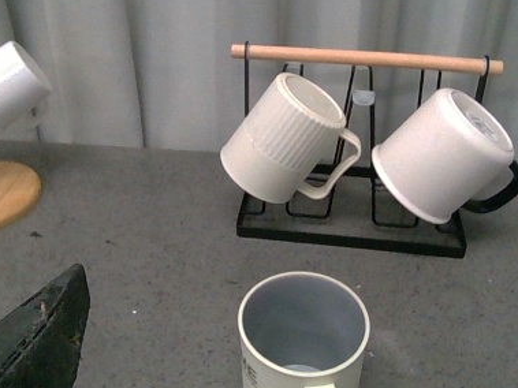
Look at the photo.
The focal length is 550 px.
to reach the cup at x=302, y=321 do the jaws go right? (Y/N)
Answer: Y.
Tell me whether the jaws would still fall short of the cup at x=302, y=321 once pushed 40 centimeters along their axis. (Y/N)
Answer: N.
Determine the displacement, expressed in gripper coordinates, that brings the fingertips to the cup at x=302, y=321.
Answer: 2.4 centimeters right, 22.8 centimeters down, 20.3 centimeters forward.
